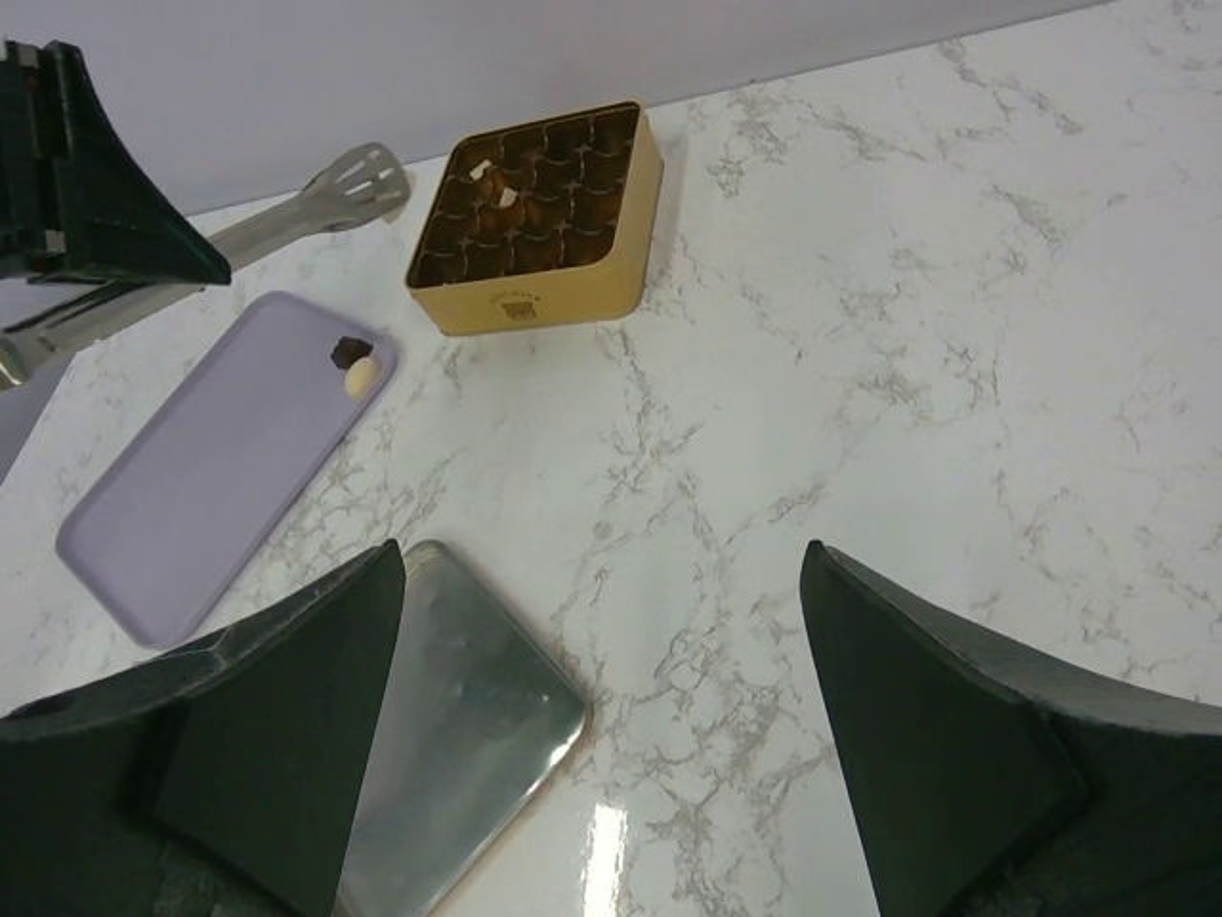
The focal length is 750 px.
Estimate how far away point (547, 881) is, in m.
0.39
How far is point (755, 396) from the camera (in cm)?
49.2
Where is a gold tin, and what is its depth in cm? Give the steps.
Pixel: (537, 234)
Endpoints: (423, 231), (656, 206)
Span in pixels = √((656 − 423)² + (231 − 206)²) = 234 px
Actual span ≈ 19.3 cm
Distance from the camera = focal length × actual span / span in pixels = 750 × 19.3 / 234 = 61.9 cm
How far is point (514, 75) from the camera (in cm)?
69.3
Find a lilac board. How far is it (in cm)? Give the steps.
Pixel: (172, 520)
Endpoints: (105, 606), (330, 314)
Span in pixels = √((330 − 105)² + (606 − 314)²) = 369 px
Actual span ≈ 31.0 cm
Distance from the camera = focal length × actual span / span in pixels = 750 × 31.0 / 369 = 63.0 cm
